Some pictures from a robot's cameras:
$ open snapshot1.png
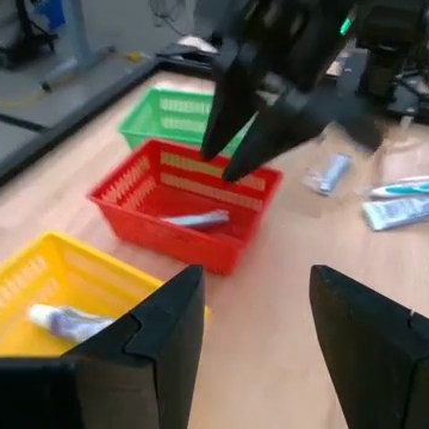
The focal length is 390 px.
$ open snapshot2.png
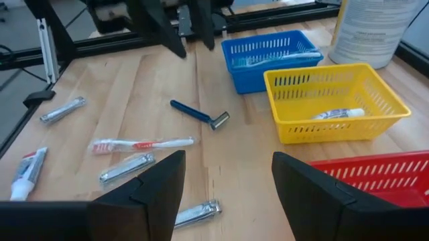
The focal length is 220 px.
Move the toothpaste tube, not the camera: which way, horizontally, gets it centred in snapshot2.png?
Right.
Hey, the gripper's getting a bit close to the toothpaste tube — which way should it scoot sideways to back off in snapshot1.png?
Right.
